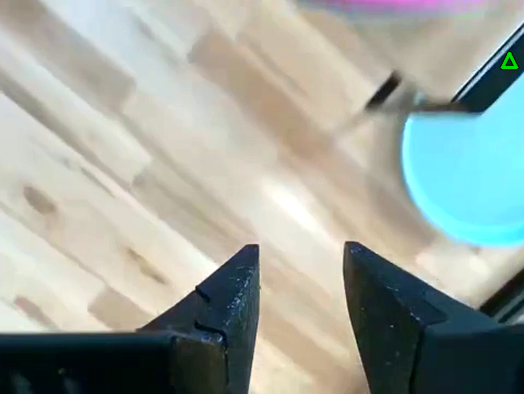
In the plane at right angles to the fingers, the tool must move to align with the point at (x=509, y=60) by 8.4 centimetres right and 5.8 centimetres up.
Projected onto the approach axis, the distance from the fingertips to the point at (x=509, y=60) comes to 5.3 centimetres.
